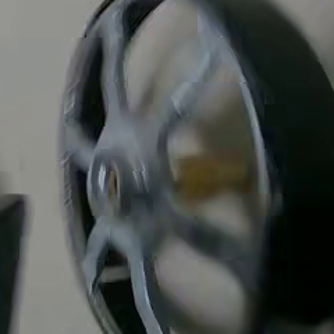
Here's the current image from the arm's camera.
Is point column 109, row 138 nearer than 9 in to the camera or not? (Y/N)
Y
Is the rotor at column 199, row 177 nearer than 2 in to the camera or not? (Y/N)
N
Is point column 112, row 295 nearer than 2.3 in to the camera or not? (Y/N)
N
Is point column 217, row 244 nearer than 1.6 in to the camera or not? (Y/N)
N
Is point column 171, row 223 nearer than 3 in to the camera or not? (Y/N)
N
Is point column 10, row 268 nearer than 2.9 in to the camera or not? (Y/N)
N
